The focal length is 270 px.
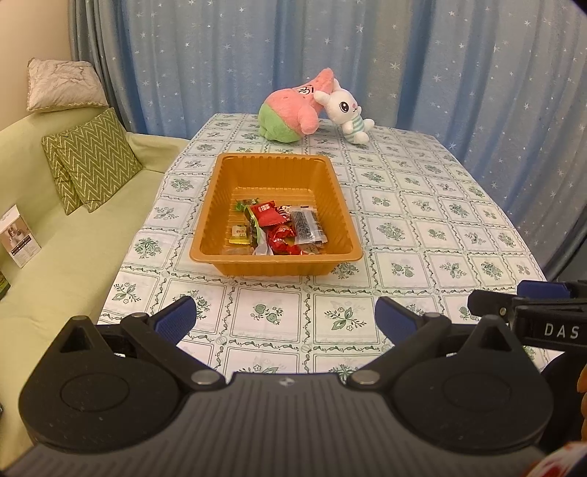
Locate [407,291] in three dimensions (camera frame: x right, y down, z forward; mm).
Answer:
(180, 87, 370)

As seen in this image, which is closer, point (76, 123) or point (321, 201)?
point (321, 201)

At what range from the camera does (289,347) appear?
305 mm

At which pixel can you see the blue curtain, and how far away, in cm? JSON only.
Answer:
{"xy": [440, 66], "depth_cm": 71.8}

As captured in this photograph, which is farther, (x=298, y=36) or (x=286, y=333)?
(x=298, y=36)

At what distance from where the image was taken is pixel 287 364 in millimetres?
289

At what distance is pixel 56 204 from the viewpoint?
91.8 centimetres

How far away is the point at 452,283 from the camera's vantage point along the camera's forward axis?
0.379m

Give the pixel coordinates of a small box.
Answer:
[18,236]

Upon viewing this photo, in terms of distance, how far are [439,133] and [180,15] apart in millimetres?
1160

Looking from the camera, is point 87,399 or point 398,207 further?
point 398,207

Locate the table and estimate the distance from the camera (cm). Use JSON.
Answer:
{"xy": [421, 234], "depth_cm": 46.2}

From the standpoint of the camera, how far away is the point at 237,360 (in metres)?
0.288

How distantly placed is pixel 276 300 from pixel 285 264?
52mm

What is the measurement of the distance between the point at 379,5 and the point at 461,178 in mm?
611

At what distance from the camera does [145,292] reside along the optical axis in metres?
0.343

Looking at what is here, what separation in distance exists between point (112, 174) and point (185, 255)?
3.092ft

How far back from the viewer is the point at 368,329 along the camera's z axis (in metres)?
0.325

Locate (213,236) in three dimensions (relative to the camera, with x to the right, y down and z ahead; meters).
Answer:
(-0.103, 0.006, 0.381)

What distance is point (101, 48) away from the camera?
91.2 centimetres
